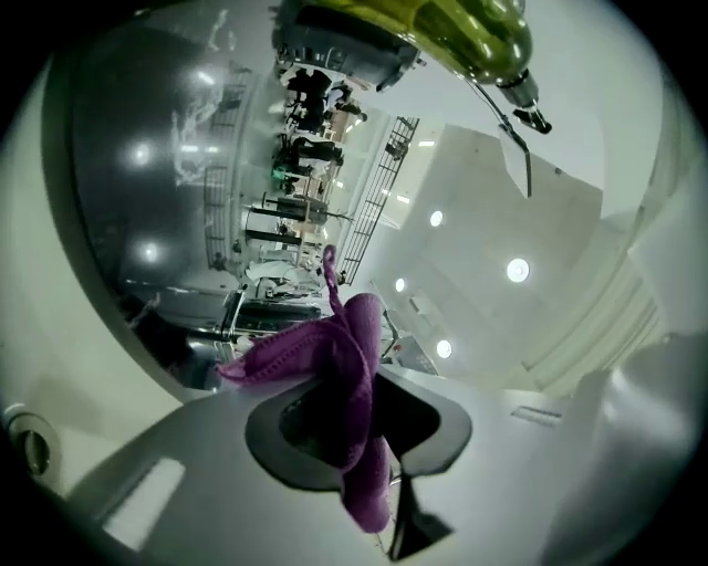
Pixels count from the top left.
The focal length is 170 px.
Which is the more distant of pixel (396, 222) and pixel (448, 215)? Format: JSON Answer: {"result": "pixel (396, 222)"}
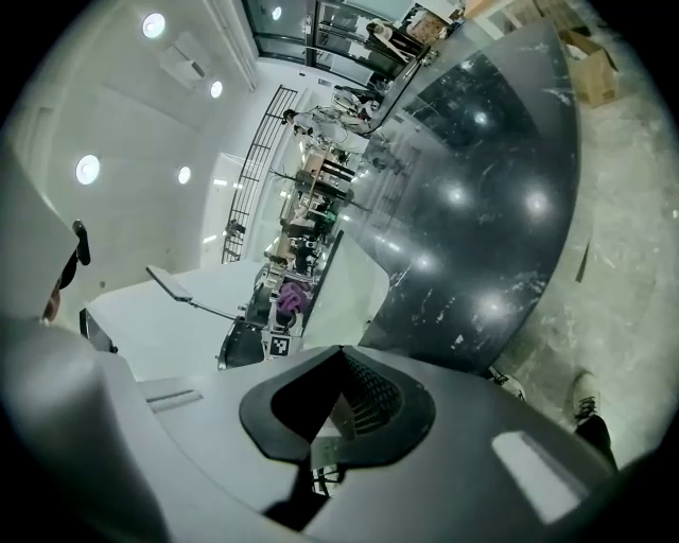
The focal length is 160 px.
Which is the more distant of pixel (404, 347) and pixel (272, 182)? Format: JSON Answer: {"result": "pixel (272, 182)"}
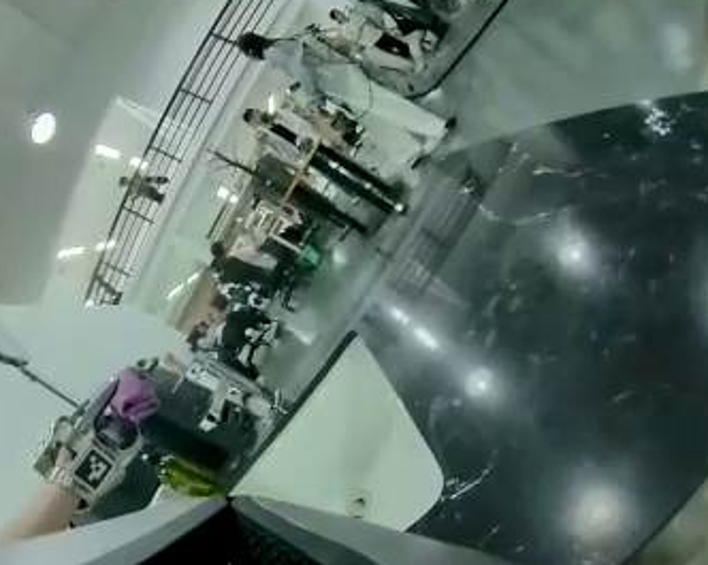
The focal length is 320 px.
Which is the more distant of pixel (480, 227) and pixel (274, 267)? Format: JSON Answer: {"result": "pixel (274, 267)"}
